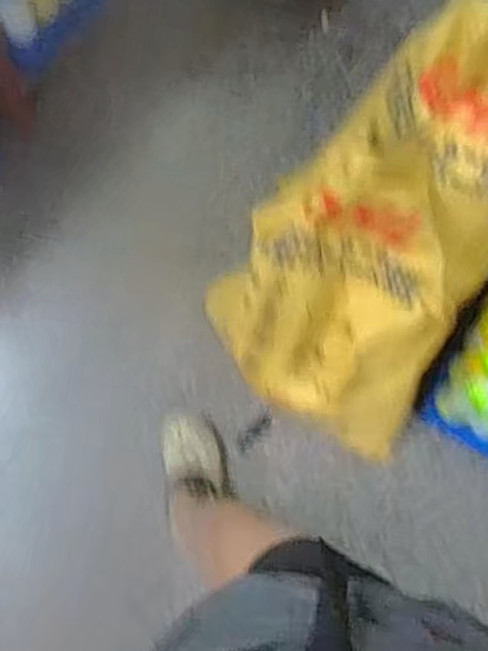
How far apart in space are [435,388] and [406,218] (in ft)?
1.29

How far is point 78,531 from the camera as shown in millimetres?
1296

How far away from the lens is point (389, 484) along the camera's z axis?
1321 millimetres

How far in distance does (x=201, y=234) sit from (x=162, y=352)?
24.7cm

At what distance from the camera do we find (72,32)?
1350 mm

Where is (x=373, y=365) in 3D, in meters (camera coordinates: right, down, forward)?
(0.212, 0.063, 1.172)

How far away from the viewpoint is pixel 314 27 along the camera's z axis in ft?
5.05

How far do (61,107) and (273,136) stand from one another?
43.6 centimetres

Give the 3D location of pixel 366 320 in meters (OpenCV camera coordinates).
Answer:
(0.189, -0.010, 1.098)

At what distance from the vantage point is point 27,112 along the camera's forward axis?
1343 millimetres

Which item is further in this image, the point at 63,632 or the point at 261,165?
the point at 261,165

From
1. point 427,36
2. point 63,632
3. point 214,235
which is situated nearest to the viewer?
point 427,36

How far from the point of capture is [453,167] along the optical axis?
1010 mm

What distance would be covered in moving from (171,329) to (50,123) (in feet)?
1.56

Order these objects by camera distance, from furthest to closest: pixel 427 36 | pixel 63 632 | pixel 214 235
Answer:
pixel 214 235
pixel 63 632
pixel 427 36

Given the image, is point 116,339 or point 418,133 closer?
point 418,133

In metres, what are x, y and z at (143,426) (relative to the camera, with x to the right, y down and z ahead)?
(-0.181, 0.179, 1.317)

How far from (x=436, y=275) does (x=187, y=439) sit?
513 millimetres

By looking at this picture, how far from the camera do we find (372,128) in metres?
1.10

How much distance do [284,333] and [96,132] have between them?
616 mm

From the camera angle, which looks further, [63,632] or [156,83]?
[156,83]

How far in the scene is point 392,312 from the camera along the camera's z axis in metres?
1.08

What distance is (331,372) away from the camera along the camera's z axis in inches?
45.00
